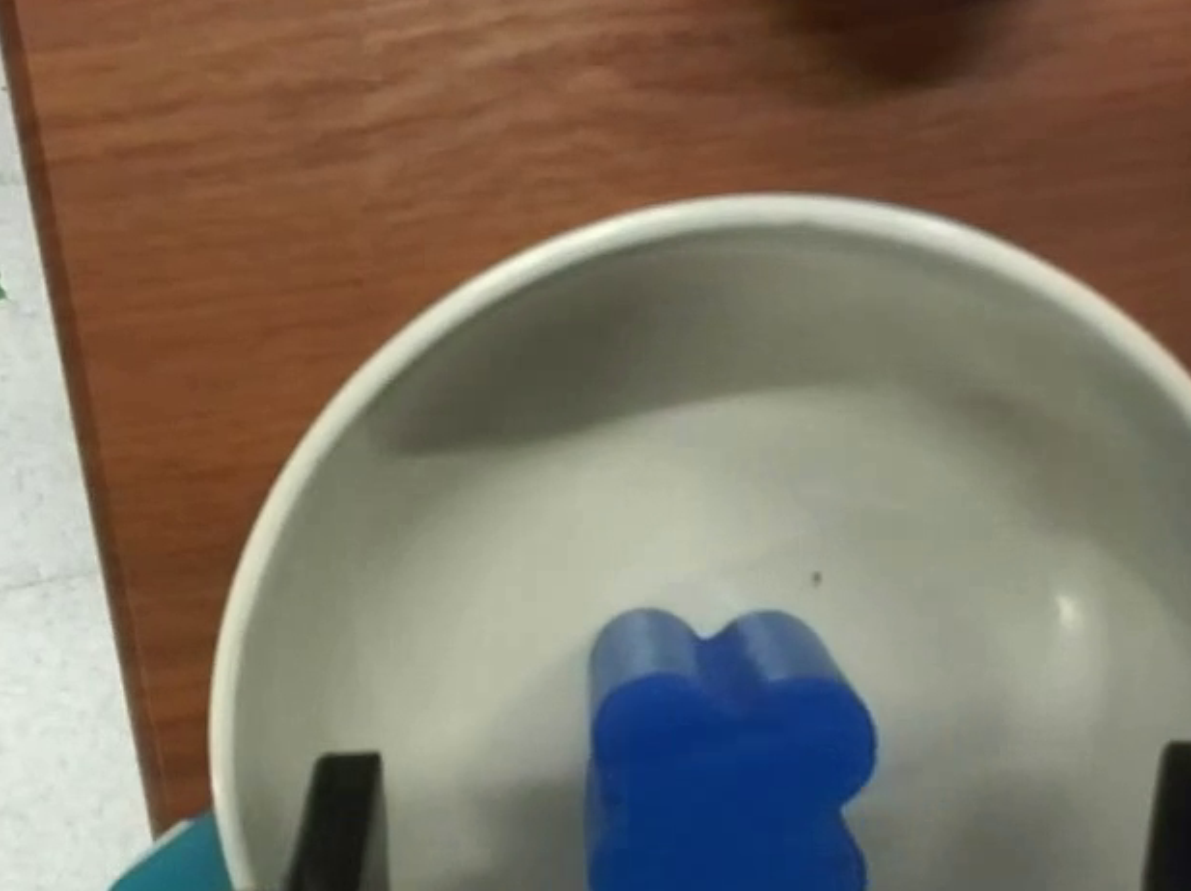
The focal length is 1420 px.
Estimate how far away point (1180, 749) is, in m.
0.158
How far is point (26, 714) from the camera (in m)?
0.998
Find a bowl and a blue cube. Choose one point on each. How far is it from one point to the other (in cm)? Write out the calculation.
Bowl: at (485, 550), depth ≈ 21.5 cm
Blue cube: at (728, 803), depth ≈ 18.2 cm
Offset across the image ≈ 4.8 cm
Depth offset = 21.5 − 18.2 = 3.3 cm
Distance = √(offset across the image² + depth offset²) = √(4.8² + 3.3²) = 5.8 cm
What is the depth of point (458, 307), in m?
0.155
